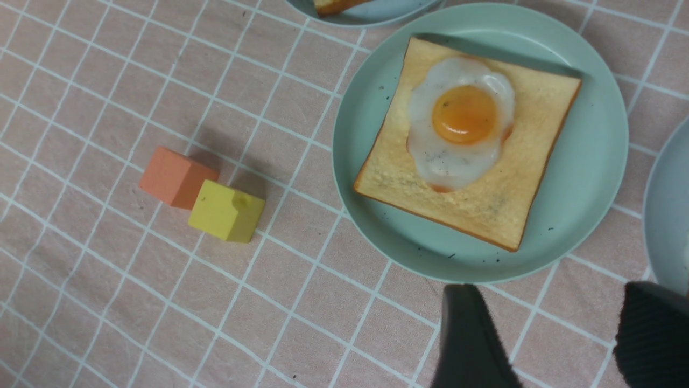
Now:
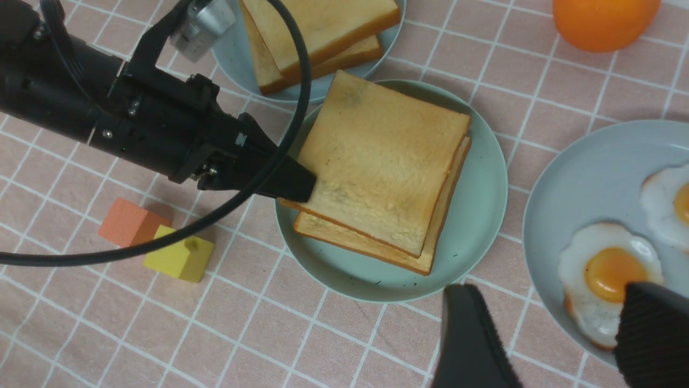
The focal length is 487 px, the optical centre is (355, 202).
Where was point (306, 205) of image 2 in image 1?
[370, 161]
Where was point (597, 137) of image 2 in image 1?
out of view
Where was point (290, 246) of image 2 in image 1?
[349, 208]
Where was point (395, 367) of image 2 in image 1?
hidden
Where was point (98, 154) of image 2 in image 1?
[139, 94]
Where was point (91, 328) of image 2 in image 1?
[137, 285]
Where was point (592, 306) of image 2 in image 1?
out of view
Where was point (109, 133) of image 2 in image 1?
moved
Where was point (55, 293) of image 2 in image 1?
[100, 245]
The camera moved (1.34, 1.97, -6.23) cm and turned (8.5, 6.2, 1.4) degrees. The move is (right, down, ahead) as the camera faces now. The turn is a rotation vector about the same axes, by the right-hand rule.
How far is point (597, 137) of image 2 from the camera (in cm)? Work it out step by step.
Match in image 1: out of view, so can't triangulate
Depth ≈ 37.3 cm
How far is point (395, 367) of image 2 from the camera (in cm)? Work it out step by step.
Match in image 1: hidden, so can't triangulate
Depth ≈ 37.0 cm
